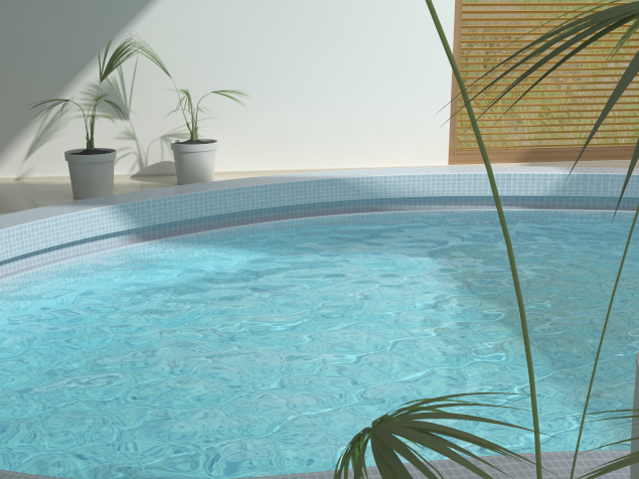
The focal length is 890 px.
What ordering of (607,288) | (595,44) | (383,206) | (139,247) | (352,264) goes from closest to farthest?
1. (607,288)
2. (352,264)
3. (139,247)
4. (383,206)
5. (595,44)

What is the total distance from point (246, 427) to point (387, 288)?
2.15 metres

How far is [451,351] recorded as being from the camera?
4.56 m

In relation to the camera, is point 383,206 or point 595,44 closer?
point 383,206

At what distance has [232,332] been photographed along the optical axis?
4.83m

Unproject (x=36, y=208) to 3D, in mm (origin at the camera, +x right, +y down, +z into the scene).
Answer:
(-2043, -222, 6389)

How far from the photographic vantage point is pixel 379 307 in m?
5.27

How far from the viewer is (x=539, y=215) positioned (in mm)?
7778

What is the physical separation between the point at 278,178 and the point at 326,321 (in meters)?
2.82

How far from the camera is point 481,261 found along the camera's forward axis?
20.7 ft

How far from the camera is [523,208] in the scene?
803 centimetres

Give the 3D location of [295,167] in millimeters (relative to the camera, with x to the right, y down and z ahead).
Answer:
(-229, -677, 8447)

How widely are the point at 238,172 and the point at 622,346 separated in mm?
4520

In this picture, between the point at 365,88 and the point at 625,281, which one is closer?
the point at 625,281

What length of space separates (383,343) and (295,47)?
423 centimetres

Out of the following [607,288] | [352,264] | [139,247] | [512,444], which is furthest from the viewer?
[139,247]

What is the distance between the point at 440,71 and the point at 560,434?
17.6ft

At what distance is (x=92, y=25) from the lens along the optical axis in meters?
7.85

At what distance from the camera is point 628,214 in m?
7.82

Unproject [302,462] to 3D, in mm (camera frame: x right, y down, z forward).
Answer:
(-66, 855, 3393)

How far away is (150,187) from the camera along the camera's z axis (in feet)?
25.1

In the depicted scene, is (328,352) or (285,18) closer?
(328,352)

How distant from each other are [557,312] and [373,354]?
130cm
